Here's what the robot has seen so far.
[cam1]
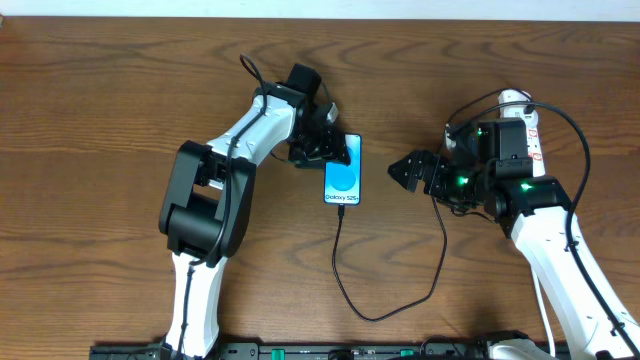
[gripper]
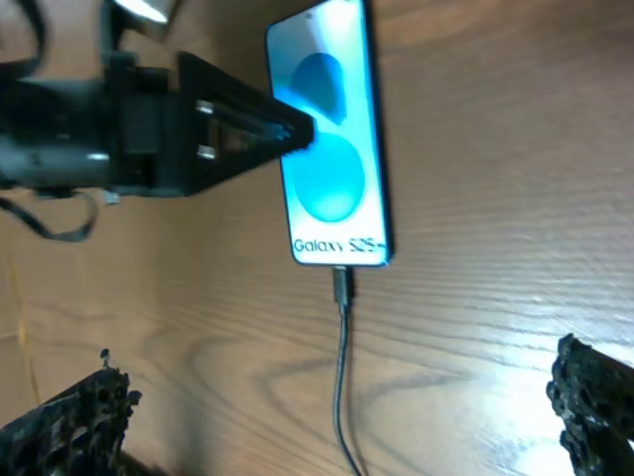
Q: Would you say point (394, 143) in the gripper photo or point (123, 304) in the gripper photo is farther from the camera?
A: point (123, 304) in the gripper photo
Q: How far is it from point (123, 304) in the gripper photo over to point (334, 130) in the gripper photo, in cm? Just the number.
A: 38.2
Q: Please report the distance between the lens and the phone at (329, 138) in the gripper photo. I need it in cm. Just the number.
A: 26.1
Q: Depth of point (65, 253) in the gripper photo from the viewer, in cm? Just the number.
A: 61.5
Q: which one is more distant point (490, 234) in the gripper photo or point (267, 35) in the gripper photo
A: point (267, 35) in the gripper photo
